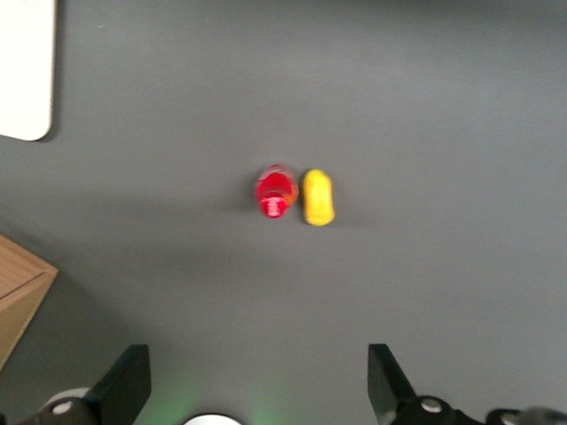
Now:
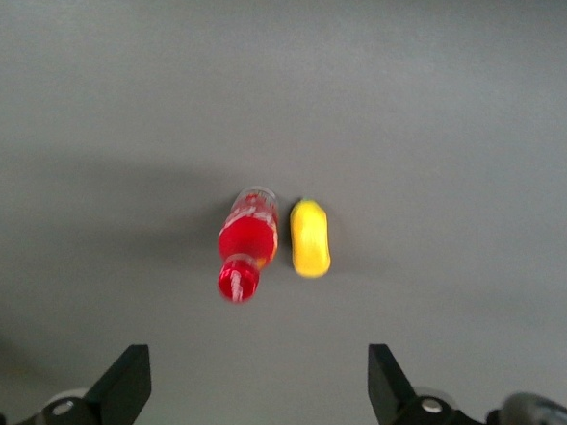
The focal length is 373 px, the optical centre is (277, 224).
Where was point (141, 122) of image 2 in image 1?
[195, 115]
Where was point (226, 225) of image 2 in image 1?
[260, 179]
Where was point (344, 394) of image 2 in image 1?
[347, 327]
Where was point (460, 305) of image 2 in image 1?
[434, 250]
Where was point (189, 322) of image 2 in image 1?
[226, 268]
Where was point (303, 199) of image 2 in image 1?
[313, 169]
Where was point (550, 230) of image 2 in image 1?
[497, 189]
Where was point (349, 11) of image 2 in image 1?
[342, 33]
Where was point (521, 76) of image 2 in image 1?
[465, 75]
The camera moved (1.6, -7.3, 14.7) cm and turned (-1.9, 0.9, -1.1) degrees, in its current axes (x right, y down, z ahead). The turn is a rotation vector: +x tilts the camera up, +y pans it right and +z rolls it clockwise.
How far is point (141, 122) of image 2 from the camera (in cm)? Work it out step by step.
Same point in image 1: (195, 115)
Lens distortion: small
Corrected for the turn = (195, 115) rotated by (1.9, -0.9, 1.1) degrees = (190, 99)
Shift in x = 190 - 141 = 49 px
Pixels from centre = 190 - 277 = -87 px
Depth = (focal length * move right - pixels from centre * move ahead) / shift = (373 * 1.6 - (-87) * 14.7) / 49 = (596.8 - (-1278.9)) / 49 = 1875.7 / 49 = 38.3 cm
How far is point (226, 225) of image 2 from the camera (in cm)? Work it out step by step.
Same point in image 1: (260, 179)
Lens distortion: small
Corrected for the turn = (260, 179) rotated by (1.9, -0.9, 1.1) degrees = (255, 166)
Shift in y = 166 - 225 = -59 px
Pixels from centre = 166 - 224 = -58 px
Depth = (focal length * move down - pixels from centre * move ahead) / shift = (373 * (-7.3) - (-58) * 14.7) / (-59) = (-2722.9 - (-852.6)) / (-59) = -1870.3 / (-59) = 31.7 cm
